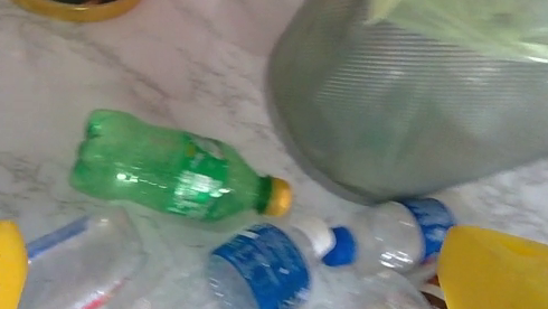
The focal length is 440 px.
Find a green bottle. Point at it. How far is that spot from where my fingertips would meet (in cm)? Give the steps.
Where the fingertips would meet: pixel (232, 246), depth ~ 9.5 cm
Green bottle: pixel (170, 170), depth ~ 29.3 cm
Ahead = object depth - fingertip depth = 29.3 - 9.5 = 19.8 cm
Right of the fingertips ~ -3.9 cm
Down from the fingertips ~ 1.1 cm
Straight-line distance = sqrt(ahead**2 + right**2 + down**2) = sqrt(19.8**2 + (-3.9)**2 + 1.1**2) = 20.2 cm
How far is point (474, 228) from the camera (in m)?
0.09
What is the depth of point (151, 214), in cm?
33.3
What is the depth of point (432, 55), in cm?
24.9
